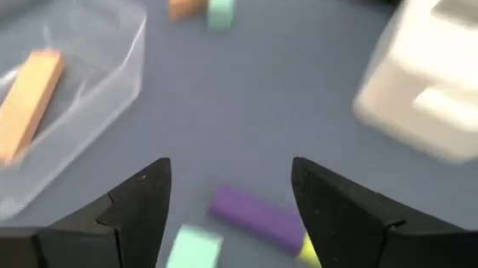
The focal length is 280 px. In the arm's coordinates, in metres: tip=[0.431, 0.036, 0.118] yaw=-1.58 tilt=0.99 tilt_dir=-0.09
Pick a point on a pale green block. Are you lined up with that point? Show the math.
Pale green block: at (196, 246)
Going straight down, the gripper lands at: (200, 243)
Offset right in the picture ~ -0.003 m
Offset up in the picture ~ -0.002 m
Picture right, in the arm's axes = (cos(yaw), sin(yaw)) = (cos(-1.58), sin(-1.58)) = (-0.009, -1.000)
Picture up, in the arm's axes = (-sin(yaw), cos(yaw)) = (1.000, -0.009)
Move = offset right * picture right + offset up * picture up = -0.003 * (-0.009, -1.000) + (-0.002) * (1.000, -0.009) = (-0.002, 0.003) m
New position = tip + move = (0.431, 0.036) + (-0.002, 0.003) = (0.429, 0.039) m
Distance to move = sqrt((-0.002)**2 + 0.003**2) = 0.004 m
Lined up (within 0.02 m)? 0.004 < 0.02, so yes
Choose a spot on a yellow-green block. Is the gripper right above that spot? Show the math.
Yellow-green block: at (307, 255)
Going straight down, the gripper lands at: (200, 243)
Offset right in the picture ~ 0.080 m
Offset up in the picture ~ -0.006 m
Picture right, in the arm's axes = (cos(yaw), sin(yaw)) = (cos(-1.58), sin(-1.58)) = (-0.009, -1.000)
Picture up, in the arm's axes = (-sin(yaw), cos(yaw)) = (1.000, -0.009)
Move = offset right * picture right + offset up * picture up = 0.080 * (-0.009, -1.000) + (-0.006) * (1.000, -0.009) = (-0.007, -0.080) m
New position = tip + move = (0.431, 0.036) + (-0.007, -0.080) = (0.424, -0.044) m
Distance to move = sqrt((-0.007)**2 + (-0.080)**2) = 0.080 m
Lined up (within 0.02 m)? 0.080 >= 0.02, so no
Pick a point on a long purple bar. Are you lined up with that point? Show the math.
Long purple bar: at (276, 224)
Going straight down, the gripper lands at: (200, 243)
Offset right in the picture ~ 0.057 m
Offset up in the picture ~ 0.014 m
Picture right, in the arm's axes = (cos(yaw), sin(yaw)) = (cos(-1.58), sin(-1.58)) = (-0.009, -1.000)
Picture up, in the arm's axes = (-sin(yaw), cos(yaw)) = (1.000, -0.009)
Move = offset right * picture right + offset up * picture up = 0.057 * (-0.009, -1.000) + 0.014 * (1.000, -0.009) = (0.013, -0.057) m
New position = tip + move = (0.431, 0.036) + (0.013, -0.057) = (0.444, -0.021) m
Distance to move = sqrt(0.013**2 + (-0.057)**2) = 0.058 m
Lined up (within 0.02 m)? 0.058 >= 0.02, so no
